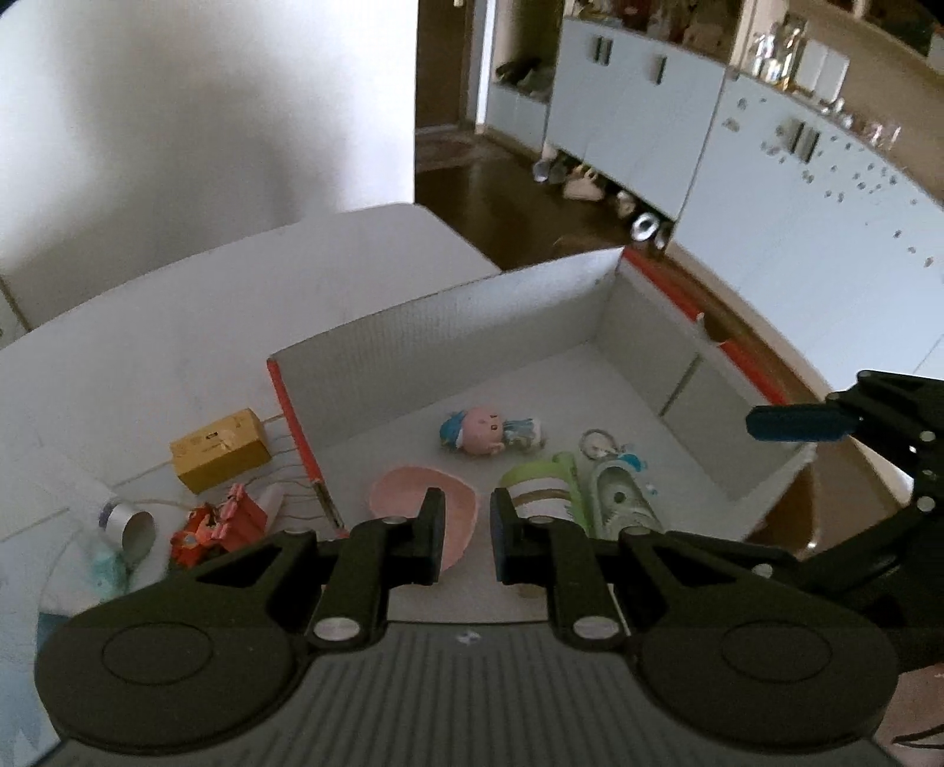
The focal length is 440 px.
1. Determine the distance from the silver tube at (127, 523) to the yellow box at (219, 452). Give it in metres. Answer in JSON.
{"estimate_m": 0.086}
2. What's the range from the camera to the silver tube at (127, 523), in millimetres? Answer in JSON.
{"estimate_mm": 212}
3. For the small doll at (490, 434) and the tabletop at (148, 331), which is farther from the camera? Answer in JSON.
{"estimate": "tabletop"}
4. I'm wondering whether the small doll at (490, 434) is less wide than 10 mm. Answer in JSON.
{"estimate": false}
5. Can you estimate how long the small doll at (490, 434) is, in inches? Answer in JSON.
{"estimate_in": 2.7}
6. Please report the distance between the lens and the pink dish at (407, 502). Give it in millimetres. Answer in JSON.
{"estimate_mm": 268}
